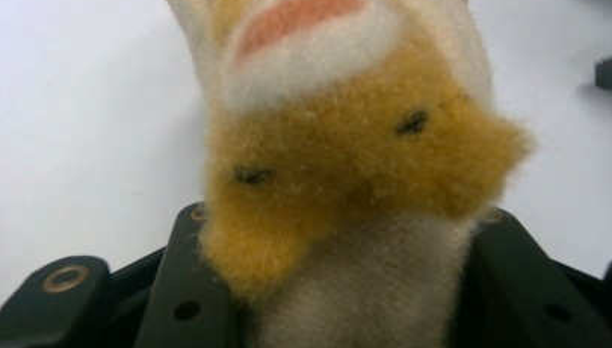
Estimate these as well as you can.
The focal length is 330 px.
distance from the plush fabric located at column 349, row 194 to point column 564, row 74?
21.7 centimeters.
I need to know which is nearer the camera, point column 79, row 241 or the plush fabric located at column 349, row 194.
The plush fabric located at column 349, row 194.
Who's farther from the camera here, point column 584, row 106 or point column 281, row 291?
Point column 584, row 106.
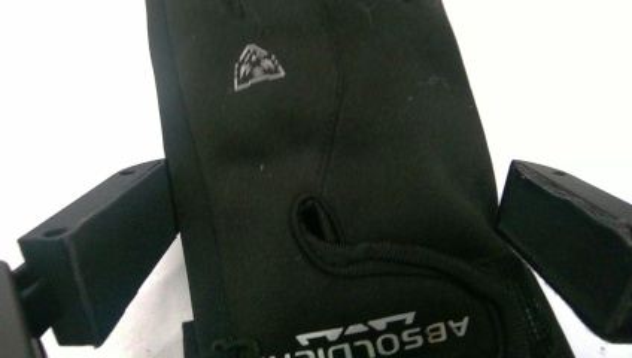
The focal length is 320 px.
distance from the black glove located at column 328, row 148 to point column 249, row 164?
2.2 centimeters.
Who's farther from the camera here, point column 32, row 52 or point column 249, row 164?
Point column 32, row 52.
